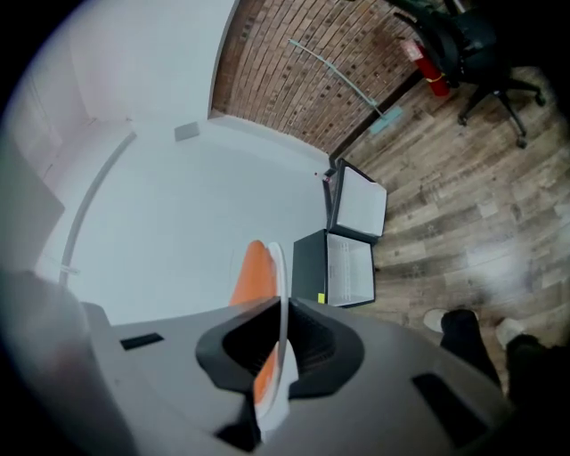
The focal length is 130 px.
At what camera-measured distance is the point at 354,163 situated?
3.814 feet

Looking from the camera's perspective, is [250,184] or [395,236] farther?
[250,184]

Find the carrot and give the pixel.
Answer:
[254,272]

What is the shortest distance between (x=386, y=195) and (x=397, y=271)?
0.53 m

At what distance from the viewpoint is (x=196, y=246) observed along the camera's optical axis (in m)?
0.72

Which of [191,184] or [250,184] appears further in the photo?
[250,184]

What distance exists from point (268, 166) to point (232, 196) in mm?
482

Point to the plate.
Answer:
[283, 294]

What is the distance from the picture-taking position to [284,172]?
4.052ft

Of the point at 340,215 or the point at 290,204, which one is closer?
the point at 340,215

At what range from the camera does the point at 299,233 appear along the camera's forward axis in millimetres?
1061

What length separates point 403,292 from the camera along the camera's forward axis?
595 millimetres

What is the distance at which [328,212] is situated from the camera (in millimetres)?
1278

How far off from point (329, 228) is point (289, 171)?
846 millimetres

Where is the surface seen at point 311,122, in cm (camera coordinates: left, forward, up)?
(-23.9, 108.2, 100.8)

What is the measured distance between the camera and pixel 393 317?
59.2 cm

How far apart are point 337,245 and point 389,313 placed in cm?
55.8

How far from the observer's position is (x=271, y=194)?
1.08m

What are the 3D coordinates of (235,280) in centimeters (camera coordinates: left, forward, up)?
(30.4, 75.0, -31.4)
